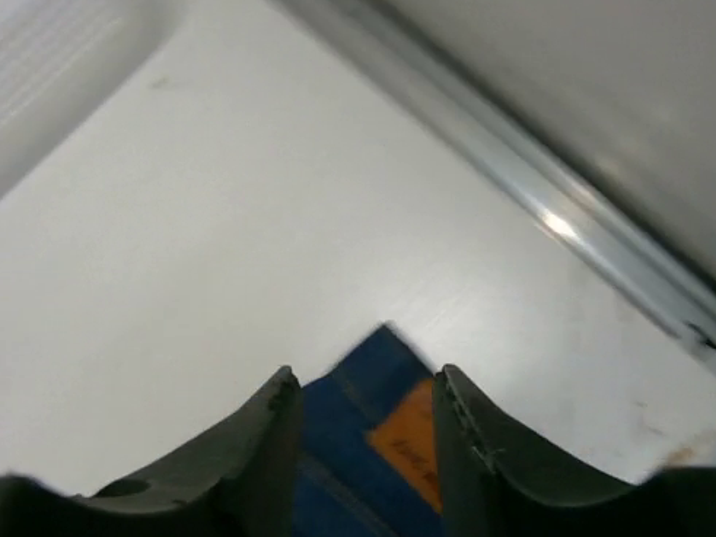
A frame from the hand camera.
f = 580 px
<question>Estimate the distance between the camera and pixel [632, 234]. Measure in centimeters. Just the number.</question>
<answer>36.7</answer>
<question>Next, the distance between pixel [486, 97] and pixel [32, 365]. Measure in centimeters. Just the number.</question>
<answer>36.9</answer>
<question>Is pixel [486, 97] in front of pixel [384, 413], as seen from the camera? Reply YES or NO.</question>
<answer>NO.</answer>
<question>Would you say pixel [32, 365] sits under 70cm away from the camera? Reply YES or NO.</question>
<answer>YES.</answer>
